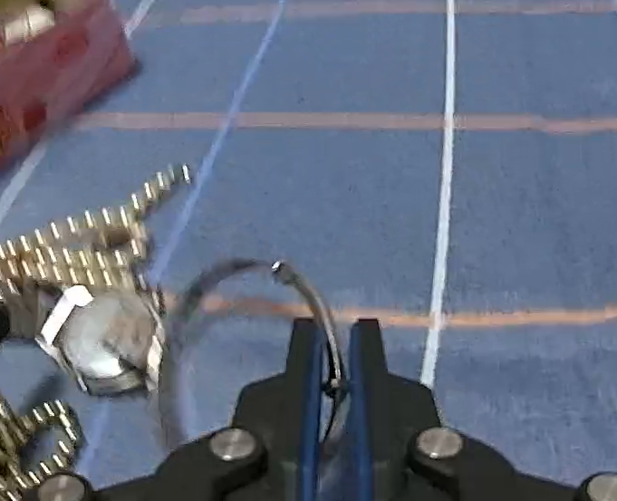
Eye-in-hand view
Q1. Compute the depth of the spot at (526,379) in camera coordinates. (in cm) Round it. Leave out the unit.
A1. 14

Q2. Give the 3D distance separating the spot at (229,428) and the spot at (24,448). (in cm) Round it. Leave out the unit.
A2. 10

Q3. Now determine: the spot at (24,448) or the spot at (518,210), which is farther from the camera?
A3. spot at (518,210)

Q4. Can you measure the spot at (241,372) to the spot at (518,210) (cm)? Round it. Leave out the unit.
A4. 10

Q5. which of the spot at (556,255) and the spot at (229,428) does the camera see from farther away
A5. spot at (556,255)

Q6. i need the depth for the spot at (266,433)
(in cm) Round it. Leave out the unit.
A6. 9

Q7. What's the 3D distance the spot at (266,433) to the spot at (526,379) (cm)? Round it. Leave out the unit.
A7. 8

